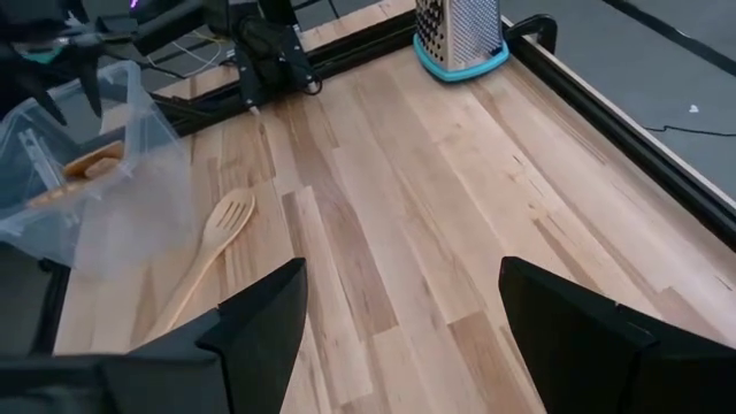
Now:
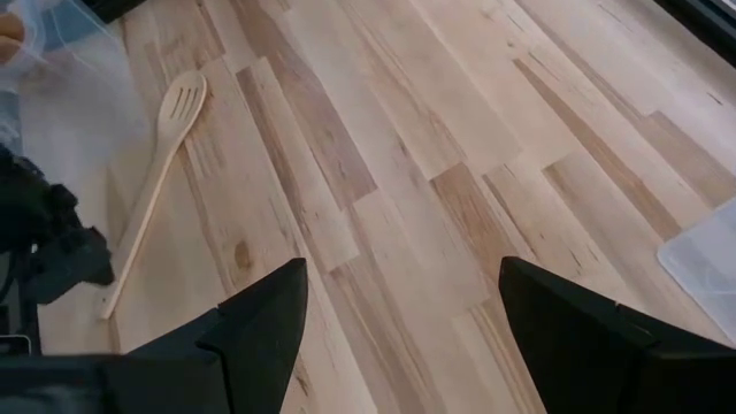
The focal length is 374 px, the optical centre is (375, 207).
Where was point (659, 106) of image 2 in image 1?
[672, 283]
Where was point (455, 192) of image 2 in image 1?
[474, 341]
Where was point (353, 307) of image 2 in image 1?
out of view
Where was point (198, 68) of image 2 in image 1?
[249, 186]
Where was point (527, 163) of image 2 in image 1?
hidden
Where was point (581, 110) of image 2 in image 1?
[596, 276]
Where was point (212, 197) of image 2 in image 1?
hidden
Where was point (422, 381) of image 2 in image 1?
out of view
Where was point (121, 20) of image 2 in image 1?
[193, 136]
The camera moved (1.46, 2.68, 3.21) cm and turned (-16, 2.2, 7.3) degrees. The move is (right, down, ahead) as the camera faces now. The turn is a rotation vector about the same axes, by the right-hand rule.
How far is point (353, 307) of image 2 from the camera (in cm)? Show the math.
In image 1: out of view, so can't triangulate
Depth by eye ≈ 33.4 cm
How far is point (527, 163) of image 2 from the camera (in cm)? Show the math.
In image 1: hidden, so can't triangulate
Depth by eye ≈ 33.7 cm
